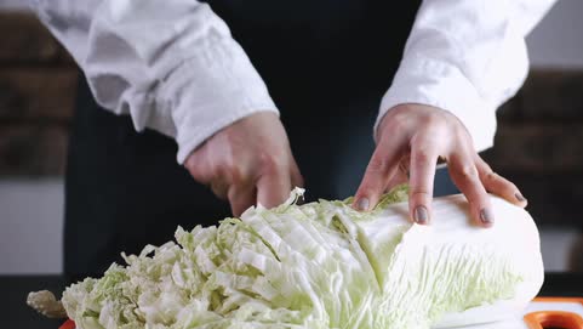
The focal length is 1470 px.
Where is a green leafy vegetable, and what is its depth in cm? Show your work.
Position in the image: (306, 287)
Endpoints: (69, 316), (538, 254)
Apparent size = √((538 − 69)² + (316 − 254)²) = 473 px
Real size ≈ 31.1 cm
Distance from the camera = focal length × real size ÷ apparent size = 1470 × 31.1 ÷ 473 = 96.7 cm
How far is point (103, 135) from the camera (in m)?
1.292
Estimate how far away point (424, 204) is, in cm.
101.2
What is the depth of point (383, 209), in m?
1.035
